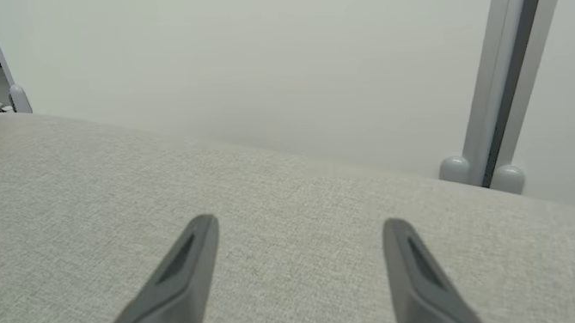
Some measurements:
Out of the spot at [522, 106] and the spot at [15, 305], which is closer in?
Answer: spot at [15, 305]
Out of the spot at [231, 92] and the spot at [345, 265], which is closer in?
Answer: spot at [345, 265]
Out of the spot at [45, 99] and the spot at [359, 131], which is closer in?
Answer: spot at [359, 131]
I want to know how far the spot at [337, 32] is from the camera. Measure in cm. Number only.
Answer: 58.5
What's the as-the-crow-flies distance from the spot at [345, 265] to the spot at [231, 92], in cm? Number only.
Answer: 54.1
